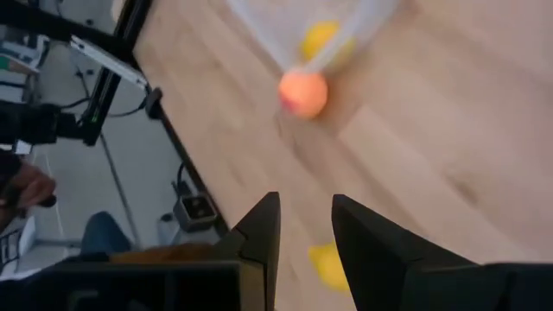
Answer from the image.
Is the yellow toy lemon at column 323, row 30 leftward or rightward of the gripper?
Looks like right.
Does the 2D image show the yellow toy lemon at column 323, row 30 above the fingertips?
Yes.
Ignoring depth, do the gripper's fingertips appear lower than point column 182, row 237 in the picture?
No.
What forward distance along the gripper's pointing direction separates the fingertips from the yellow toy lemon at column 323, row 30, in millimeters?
Looks like 185 millimeters.
